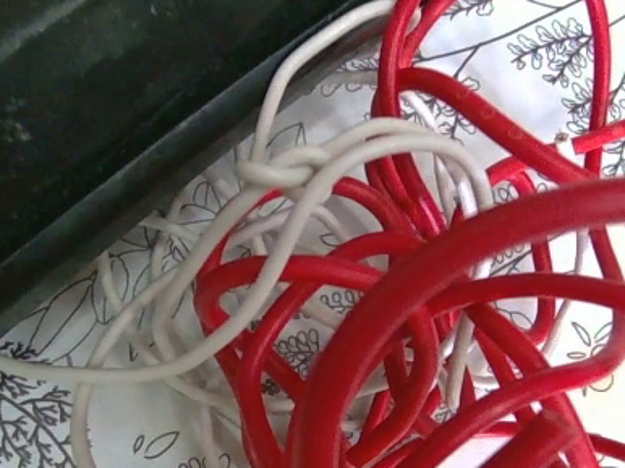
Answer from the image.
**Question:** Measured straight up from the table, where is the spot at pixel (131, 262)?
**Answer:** Approximately 0 inches

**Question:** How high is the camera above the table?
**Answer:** Approximately 4 inches

